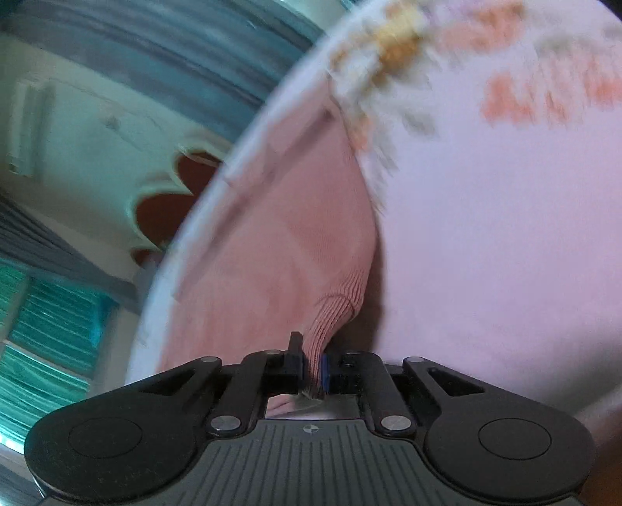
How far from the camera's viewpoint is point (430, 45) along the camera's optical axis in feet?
0.791

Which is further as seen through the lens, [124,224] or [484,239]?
[124,224]

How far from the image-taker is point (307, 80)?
1.817 ft

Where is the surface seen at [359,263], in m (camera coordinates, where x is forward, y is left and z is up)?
(0.183, -0.030, 0.003)

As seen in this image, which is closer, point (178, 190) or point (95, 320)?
point (178, 190)

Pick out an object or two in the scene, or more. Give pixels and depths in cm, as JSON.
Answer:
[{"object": "sheet", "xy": [505, 234], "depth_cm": 12.6}]

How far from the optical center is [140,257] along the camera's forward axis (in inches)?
94.47

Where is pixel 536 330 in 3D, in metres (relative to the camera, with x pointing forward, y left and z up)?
(0.098, -0.100, -0.027)

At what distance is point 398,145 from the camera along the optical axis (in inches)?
8.91

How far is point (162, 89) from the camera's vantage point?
1277mm

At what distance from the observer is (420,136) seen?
0.207 m

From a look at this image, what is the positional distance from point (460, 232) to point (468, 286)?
0.034 m

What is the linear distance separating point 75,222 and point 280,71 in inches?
91.52

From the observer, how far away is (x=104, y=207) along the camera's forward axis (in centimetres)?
198.7

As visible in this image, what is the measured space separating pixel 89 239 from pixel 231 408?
10.073 ft

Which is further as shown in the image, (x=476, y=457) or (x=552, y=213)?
(x=552, y=213)

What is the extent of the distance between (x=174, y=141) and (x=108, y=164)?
0.623 metres

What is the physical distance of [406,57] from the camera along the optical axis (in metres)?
0.272
